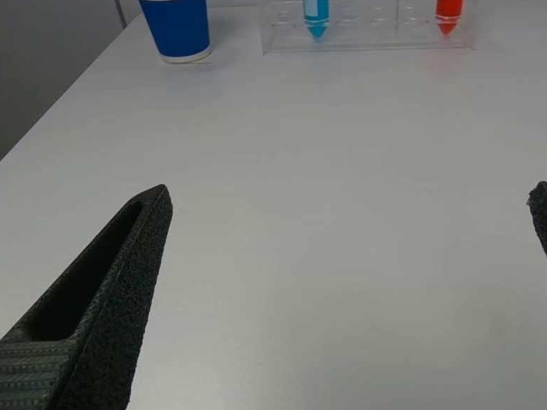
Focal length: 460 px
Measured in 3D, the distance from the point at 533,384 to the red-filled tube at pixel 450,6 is 0.406 m.
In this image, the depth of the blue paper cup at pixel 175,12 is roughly 0.488 m.
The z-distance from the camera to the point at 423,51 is 0.496 m.
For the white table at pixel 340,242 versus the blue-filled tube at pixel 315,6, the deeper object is the blue-filled tube.
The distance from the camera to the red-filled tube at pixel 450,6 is 0.473 m.
